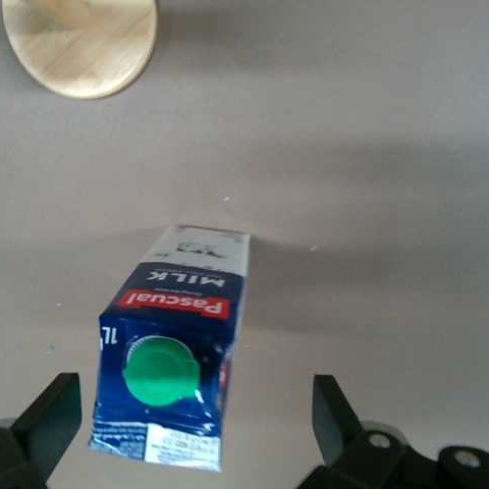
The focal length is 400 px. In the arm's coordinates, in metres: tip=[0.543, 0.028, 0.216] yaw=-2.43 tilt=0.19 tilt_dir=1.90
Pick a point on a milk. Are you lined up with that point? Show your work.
Milk: at (169, 351)
Where the gripper would land: (202, 368)
Error right in the picture ≈ -0.015 m
Error up in the picture ≈ 0.009 m
Picture right, in the arm's axes = (cos(yaw), sin(yaw)) = (cos(-2.43), sin(-2.43)) = (-0.757, -0.653)
Picture up, in the arm's axes = (-sin(yaw), cos(yaw)) = (0.653, -0.757)
Move = error right × picture right + error up × picture up = -0.015 × (-0.757, -0.653) + 0.009 × (0.653, -0.757) = (0.017, 0.003) m
New position = tip + move = (0.543, 0.028) + (0.017, 0.003) = (0.560, 0.031) m
Length of the move = √(0.017² + 0.003²) = 0.017 m
Lined up (within 0.02 m)? 0.017 < 0.02, so yes
